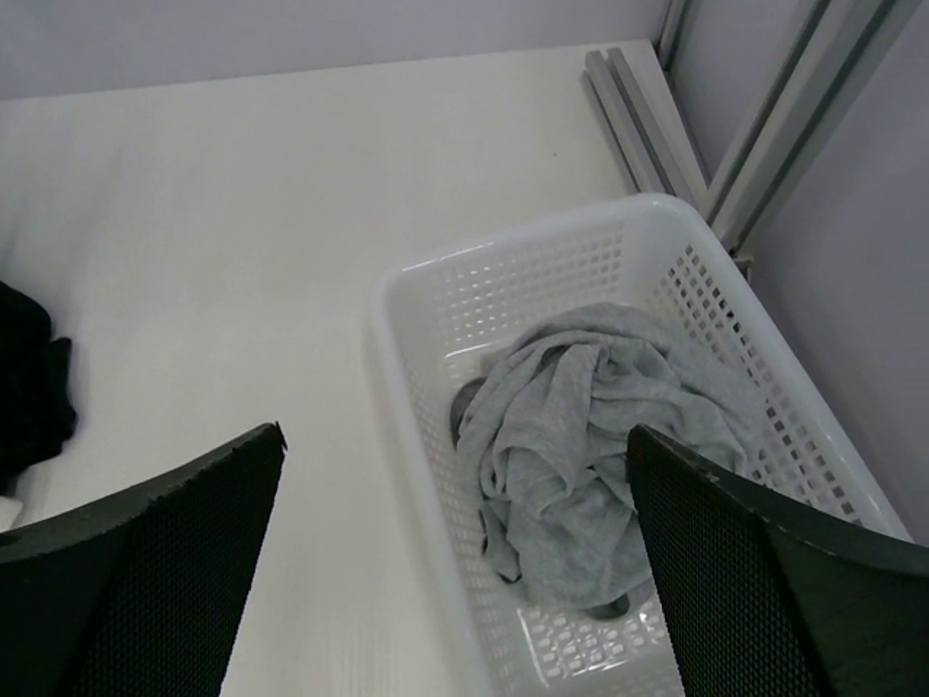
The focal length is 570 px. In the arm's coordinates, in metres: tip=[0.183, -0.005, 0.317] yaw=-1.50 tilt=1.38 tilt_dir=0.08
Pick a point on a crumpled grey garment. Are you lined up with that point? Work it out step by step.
Crumpled grey garment: at (595, 449)
Going straight down, the gripper lands at: (471, 565)
Gap right in the picture ~ 0.076 m
Gap up in the picture ~ 0.061 m
Picture right, in the arm's axes = (cos(yaw), sin(yaw)) = (cos(-1.50), sin(-1.50)) = (0.071, -0.997)
Picture up, in the arm's axes = (-sin(yaw), cos(yaw)) = (0.997, 0.071)
Move = gap right * picture right + gap up * picture up = 0.076 * (0.071, -0.997) + 0.061 * (0.997, 0.071) = (0.066, -0.071) m
Goal = tip + move = (0.183, -0.005) + (0.066, -0.071) = (0.249, -0.076) m
Length of the move = sqrt(0.066**2 + (-0.071)**2) = 0.097 m
Lined up (within 0.02 m)? 0.097 >= 0.02, so no
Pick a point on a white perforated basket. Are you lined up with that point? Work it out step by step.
White perforated basket: at (414, 436)
Going straight down, the gripper lands at: (471, 565)
Gap right in the picture ~ -0.035 m
Gap up in the picture ~ 0.076 m
Picture right, in the arm's axes = (cos(yaw), sin(yaw)) = (cos(-1.50), sin(-1.50)) = (0.071, -0.997)
Picture up, in the arm's axes = (-sin(yaw), cos(yaw)) = (0.997, 0.071)
Move = gap right * picture right + gap up * picture up = -0.035 * (0.071, -0.997) + 0.076 * (0.997, 0.071) = (0.073, 0.040) m
Goal = tip + move = (0.183, -0.005) + (0.073, 0.040) = (0.256, 0.035) m
Length of the move = sqrt(0.073**2 + 0.040**2) = 0.083 m
Lined up (within 0.02 m)? 0.083 >= 0.02, so no
